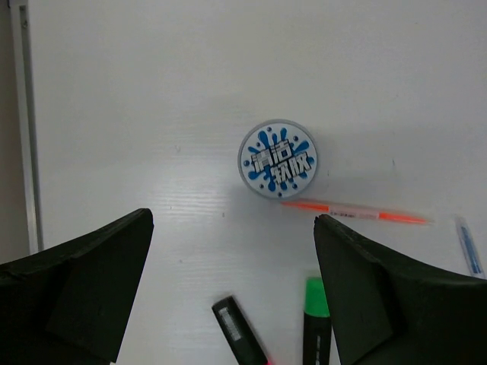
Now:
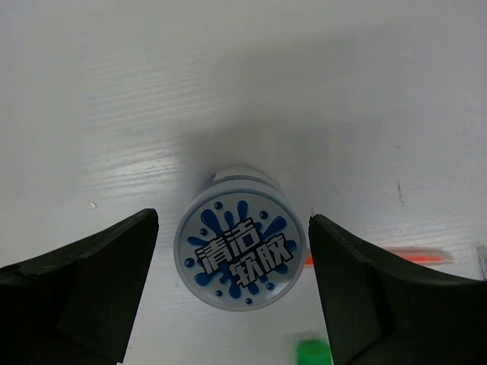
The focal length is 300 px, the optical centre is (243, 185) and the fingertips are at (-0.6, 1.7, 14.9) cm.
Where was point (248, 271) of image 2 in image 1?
[282, 173]
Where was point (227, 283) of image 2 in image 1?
[268, 180]
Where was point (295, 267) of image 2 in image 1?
[312, 175]
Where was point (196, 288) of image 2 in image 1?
[248, 180]
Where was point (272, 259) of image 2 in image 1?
[297, 168]
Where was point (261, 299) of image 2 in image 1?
[288, 194]
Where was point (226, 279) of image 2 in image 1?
[267, 177]
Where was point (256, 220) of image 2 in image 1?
[290, 141]
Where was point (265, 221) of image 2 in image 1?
[296, 142]
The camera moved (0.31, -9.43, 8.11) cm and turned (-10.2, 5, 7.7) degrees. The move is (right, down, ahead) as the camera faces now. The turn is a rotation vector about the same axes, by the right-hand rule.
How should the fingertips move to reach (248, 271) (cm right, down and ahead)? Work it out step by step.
Match in image 1: (282, 173)
Lens distortion: small
Without the rotation = (282, 173) rotated by (10.2, -5, -7.7) degrees = (251, 115)
Shift in y = 115 - 271 = -156 px
Pixels from centre = 115 - 185 = -70 px
Depth = (focal length * move down - pixels from centre * move ahead) / shift = (300 * (-9.43) - (-70) * 8.11) / (-156) = (-2829 - (-567.7)) / (-156) = -2261.3 / (-156) = 14.5 cm
Right of the camera = (x - centre x) * depth / focal length = (248 - 243) * 14.5 / 300 = 0.2 cm
Down from the camera = (y - centre y) * depth / focal length = (271 - 185) * 14.5 / 300 = 4.2 cm
Offset = (right, down, depth) - fingertips = (0.2, 4.2, 14.5) - (-0.6, 1.7, 14.9) = (0.8, 2.5, -0.4) cm
Between the fingers? maybe
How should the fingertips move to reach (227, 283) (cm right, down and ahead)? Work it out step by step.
Match in image 1: (268, 180)
Lens distortion: small
Without the rotation = (268, 180) rotated by (10.2, -5, -7.7) degrees = (237, 124)
Shift in y = 124 - 283 = -159 px
Pixels from centre = 124 - 185 = -61 px
Depth = (focal length * move down - pixels from centre * move ahead) / shift = (300 * (-9.43) - (-61) * 8.11) / (-159) = (-2829 - (-494.71)) / (-159) = -2334.29 / (-159) = 14.7 cm
Right of the camera = (x - centre x) * depth / focal length = (227 - 243) * 14.7 / 300 = -0.8 cm
Down from the camera = (y - centre y) * depth / focal length = (283 - 185) * 14.7 / 300 = 4.8 cm
Offset = (right, down, depth) - fingertips = (-0.8, 4.8, 14.7) - (-0.6, 1.7, 14.9) = (-0.2, 3.1, -0.2) cm
Between the fingers? no
